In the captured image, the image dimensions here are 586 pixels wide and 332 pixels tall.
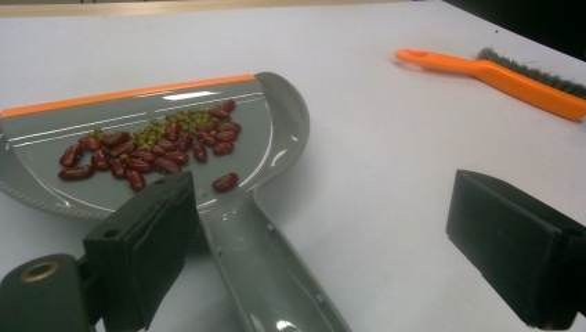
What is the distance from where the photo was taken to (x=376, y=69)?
321 millimetres

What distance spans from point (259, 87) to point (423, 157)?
138 mm

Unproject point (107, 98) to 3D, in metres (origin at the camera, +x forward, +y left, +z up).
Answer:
(0.198, 0.124, 0.045)

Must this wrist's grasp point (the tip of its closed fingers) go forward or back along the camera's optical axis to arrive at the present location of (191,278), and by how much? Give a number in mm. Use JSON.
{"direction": "forward", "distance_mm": 23}

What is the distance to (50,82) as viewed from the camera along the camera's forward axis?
0.736 feet

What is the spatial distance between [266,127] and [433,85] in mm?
203

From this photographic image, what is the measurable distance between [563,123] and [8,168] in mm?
447

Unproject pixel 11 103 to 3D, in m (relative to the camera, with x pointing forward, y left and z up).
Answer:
(0.202, 0.191, 0.043)

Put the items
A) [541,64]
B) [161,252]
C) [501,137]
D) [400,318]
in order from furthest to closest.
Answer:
[541,64] > [501,137] > [400,318] > [161,252]

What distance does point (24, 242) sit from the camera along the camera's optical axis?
137 millimetres

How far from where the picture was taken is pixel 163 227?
0.071 meters

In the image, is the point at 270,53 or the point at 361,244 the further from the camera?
the point at 270,53

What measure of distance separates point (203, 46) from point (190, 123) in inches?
5.32

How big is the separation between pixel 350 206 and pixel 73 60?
0.837ft

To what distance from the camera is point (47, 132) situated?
178 millimetres

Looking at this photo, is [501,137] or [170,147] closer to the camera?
[170,147]

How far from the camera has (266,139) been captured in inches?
8.29

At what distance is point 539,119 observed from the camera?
298mm

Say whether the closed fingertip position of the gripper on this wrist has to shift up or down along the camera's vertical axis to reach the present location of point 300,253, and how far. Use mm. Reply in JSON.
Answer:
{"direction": "down", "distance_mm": 38}

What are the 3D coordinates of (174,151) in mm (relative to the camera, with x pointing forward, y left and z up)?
(184, 73, 9)

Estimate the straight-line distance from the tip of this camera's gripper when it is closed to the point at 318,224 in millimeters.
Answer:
62

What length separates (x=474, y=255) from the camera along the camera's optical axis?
0.262 feet

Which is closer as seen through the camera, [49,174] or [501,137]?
[49,174]

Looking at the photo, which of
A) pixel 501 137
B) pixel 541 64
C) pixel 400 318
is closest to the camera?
pixel 400 318

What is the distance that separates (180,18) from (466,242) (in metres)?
0.363

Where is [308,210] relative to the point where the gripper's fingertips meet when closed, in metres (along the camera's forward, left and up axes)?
(0.062, 0.001, -0.019)

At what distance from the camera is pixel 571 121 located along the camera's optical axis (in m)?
0.306
